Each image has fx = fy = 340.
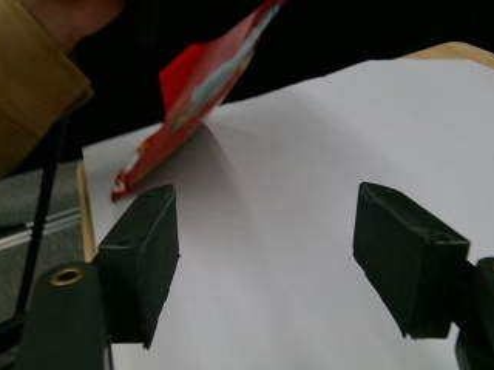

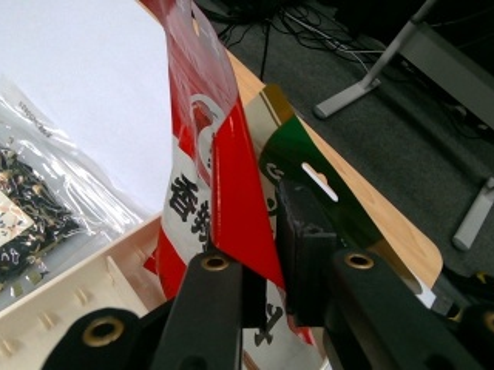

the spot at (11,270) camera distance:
23 cm.
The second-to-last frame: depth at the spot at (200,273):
25 cm.
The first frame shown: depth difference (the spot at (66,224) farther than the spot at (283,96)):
74 cm.
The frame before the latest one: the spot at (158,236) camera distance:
8 cm.
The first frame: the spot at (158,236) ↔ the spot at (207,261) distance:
18 cm.
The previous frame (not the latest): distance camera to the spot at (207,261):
26 cm.
